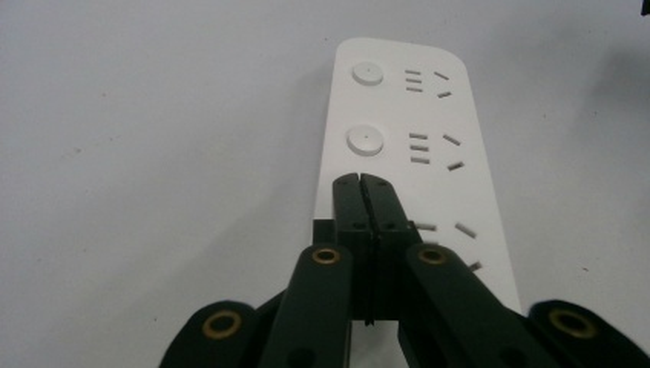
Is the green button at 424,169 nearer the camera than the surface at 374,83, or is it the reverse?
I can't find the green button in this picture.

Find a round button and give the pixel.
365,141

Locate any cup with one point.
I can't spot any cup.

